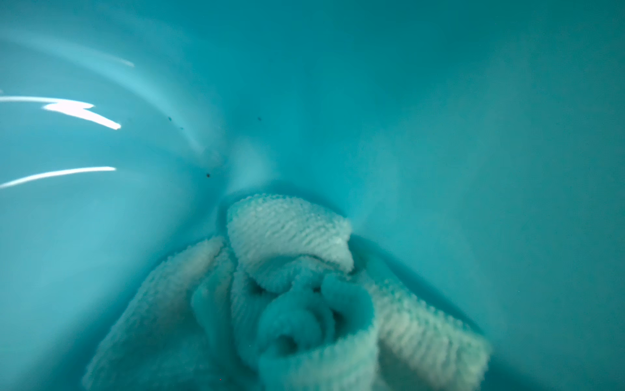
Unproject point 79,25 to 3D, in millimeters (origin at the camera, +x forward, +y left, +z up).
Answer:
(58, 62, 41)

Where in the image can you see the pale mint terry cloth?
[287,237]

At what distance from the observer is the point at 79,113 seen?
0.07 m

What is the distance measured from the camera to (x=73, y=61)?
6.0 centimetres

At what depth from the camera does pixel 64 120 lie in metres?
0.06

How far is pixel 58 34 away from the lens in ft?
0.19

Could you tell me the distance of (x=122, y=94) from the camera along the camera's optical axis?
0.07 meters

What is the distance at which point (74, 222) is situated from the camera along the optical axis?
2.84 inches

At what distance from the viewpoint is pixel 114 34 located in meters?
0.06

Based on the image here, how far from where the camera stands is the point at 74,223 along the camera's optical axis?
7.2 cm
